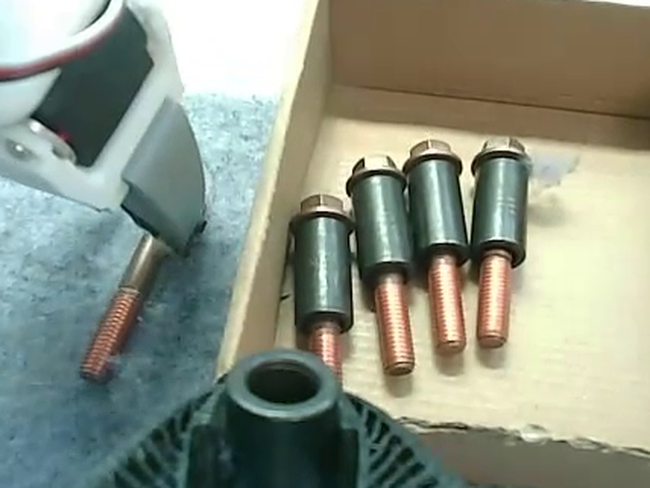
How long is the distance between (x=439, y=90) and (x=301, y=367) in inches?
7.00

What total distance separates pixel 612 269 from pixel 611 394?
1.77 inches

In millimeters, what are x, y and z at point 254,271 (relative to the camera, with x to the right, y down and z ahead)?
(-17, 7, 165)

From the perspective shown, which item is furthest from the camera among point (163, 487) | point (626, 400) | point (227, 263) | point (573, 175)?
point (573, 175)

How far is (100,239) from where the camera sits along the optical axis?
23.1 cm

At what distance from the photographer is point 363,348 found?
21.0 cm

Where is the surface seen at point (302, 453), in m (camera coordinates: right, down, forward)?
(-0.004, 0.034, 0.110)

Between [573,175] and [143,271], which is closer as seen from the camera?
[143,271]

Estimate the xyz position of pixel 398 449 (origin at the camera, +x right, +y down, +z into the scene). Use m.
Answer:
(0.011, 0.032, 0.105)

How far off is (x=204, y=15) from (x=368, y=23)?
0.280 feet

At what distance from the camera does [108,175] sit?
0.16 m

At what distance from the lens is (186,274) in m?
0.22

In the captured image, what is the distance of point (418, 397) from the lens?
7.96 inches

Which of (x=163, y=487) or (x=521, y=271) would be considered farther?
(x=521, y=271)

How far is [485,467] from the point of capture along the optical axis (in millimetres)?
173

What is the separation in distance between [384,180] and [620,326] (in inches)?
3.45

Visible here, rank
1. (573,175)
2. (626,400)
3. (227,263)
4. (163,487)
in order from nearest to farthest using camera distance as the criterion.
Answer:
(163,487) → (626,400) → (227,263) → (573,175)

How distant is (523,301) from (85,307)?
14.0 centimetres

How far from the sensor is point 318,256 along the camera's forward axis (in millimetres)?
209

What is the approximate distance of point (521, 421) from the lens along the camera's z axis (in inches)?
7.82

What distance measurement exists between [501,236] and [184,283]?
0.10m

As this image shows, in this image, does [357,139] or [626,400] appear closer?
[626,400]

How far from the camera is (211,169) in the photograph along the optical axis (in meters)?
0.25
